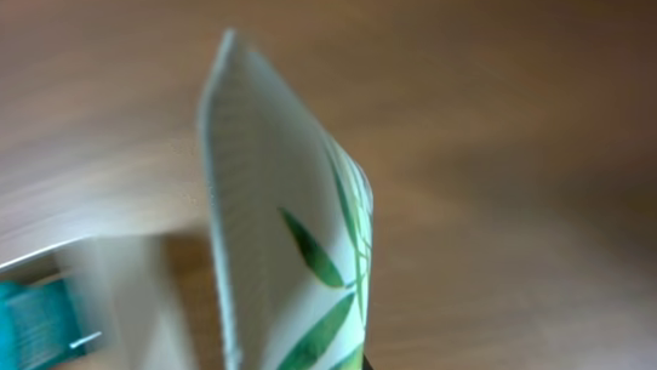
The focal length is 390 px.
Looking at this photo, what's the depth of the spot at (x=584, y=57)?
36.4 centimetres.
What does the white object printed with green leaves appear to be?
It looks like a folded napkin or a similar thin sheet.
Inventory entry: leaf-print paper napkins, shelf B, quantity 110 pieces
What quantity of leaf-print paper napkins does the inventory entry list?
The entry lists 110 pieces.
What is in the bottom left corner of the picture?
A blurry pale container holding something teal
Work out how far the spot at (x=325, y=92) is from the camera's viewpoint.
38.6 centimetres.
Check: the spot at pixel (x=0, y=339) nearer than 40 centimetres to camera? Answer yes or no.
Yes.
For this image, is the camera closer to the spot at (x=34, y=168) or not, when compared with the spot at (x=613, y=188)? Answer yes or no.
No.
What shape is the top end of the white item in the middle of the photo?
A narrow point
